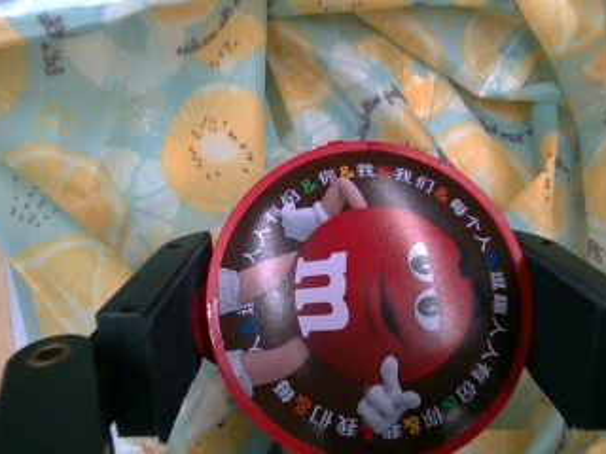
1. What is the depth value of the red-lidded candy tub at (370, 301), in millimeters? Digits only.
81
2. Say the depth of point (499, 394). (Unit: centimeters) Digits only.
7.8
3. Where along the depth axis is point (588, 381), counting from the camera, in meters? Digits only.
0.066
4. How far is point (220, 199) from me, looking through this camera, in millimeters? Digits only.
154
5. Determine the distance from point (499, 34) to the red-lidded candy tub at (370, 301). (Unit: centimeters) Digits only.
14.7
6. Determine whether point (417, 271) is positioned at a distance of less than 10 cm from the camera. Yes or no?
yes
